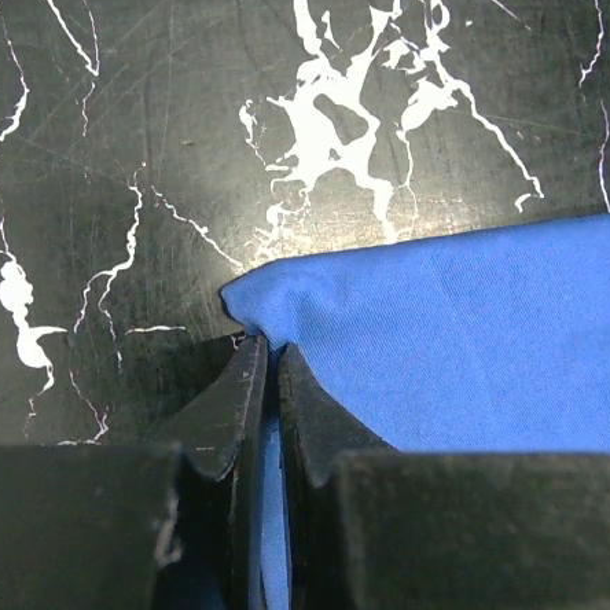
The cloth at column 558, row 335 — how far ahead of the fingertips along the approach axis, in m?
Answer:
0.012 m
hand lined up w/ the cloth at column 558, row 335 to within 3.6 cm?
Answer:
No
